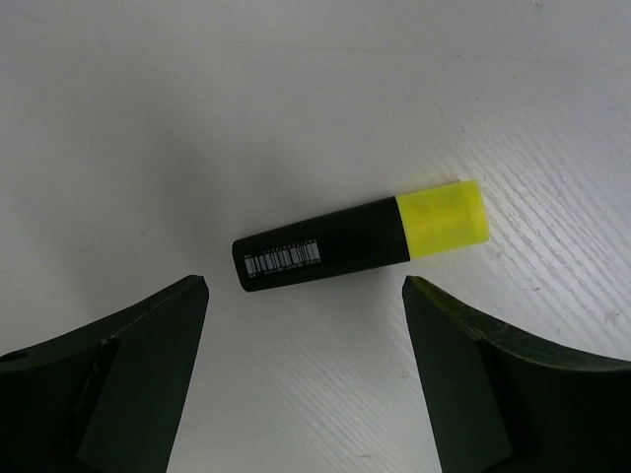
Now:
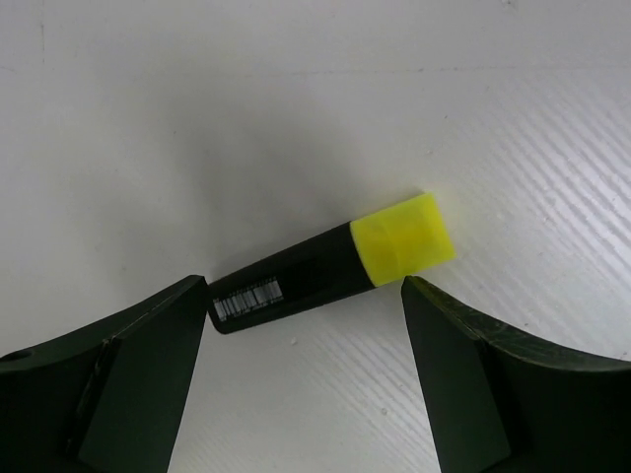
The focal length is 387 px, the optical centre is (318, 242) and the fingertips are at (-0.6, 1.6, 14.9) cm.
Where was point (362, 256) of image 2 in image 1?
[406, 230]
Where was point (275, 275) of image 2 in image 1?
[315, 238]
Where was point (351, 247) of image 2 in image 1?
[397, 221]
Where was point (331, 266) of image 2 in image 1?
[374, 235]
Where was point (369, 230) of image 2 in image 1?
[415, 206]
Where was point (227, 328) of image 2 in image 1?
[254, 286]
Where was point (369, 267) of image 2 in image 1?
[411, 241]
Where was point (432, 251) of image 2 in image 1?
[470, 233]
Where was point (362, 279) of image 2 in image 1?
[402, 251]
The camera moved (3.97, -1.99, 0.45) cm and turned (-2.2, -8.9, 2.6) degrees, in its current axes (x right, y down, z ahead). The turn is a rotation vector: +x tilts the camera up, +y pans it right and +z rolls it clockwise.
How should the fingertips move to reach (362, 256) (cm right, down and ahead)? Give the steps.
Same point in image 1: (406, 230)
Lens distortion: small
With the camera's turn undone = (406, 230) rotated by (2.2, 8.9, -2.6) degrees = (471, 209)
Disparity in x = 471 − 362 = 109 px
Pixels from centre = 471 − 318 = 153 px
Depth = (focal length × move right − pixels from centre × move ahead) / disparity = (387 × 3.97 − 153 × 0.45) / 109 = (1536.39 − 68.85) / 109 = 1467.54 / 109 = 13.5 cm
Right of the camera = (x − centre x) × depth / focal length = (362 − 318) × 13.5 / 387 = 1.5 cm
Down from the camera = (y − centre y) × depth / focal length = (256 − 242) × 13.5 / 387 = 0.5 cm
From the fingertips = (right, down, depth) − fingertips = (1.5, 0.5, 13.5) − (-0.6, 1.6, 14.9) = (2.1, -1.1, -1.4) cm
If I closed now, would that point be between the fingertips? no
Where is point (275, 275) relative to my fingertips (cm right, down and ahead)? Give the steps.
Same point in image 1: (315, 238)
Lens distortion: small
With the camera's turn undone = (315, 238) rotated by (2.2, 8.9, -2.6) degrees = (375, 222)
Disparity in x = 375 − 275 = 100 px
Pixels from centre = 375 − 318 = 57 px
Depth = (focal length × move right − pixels from centre × move ahead) / disparity = (387 × 3.97 − 57 × 0.45) / 100 = (1536.39 − 25.65) / 100 = 1510.74 / 100 = 15.1 cm
Right of the camera = (x − centre x) × depth / focal length = (275 − 318) × 15.1 / 387 = -1.7 cm
Down from the camera = (y − centre y) × depth / focal length = (275 − 242) × 15.1 / 387 = 1.3 cm
From the fingertips = (right, down, depth) − fingertips = (-1.7, 1.3, 15.1) − (-0.6, 1.6, 14.9) = (-1.1, -0.3, 0.2) cm
If I closed now, would that point be between the fingertips? yes
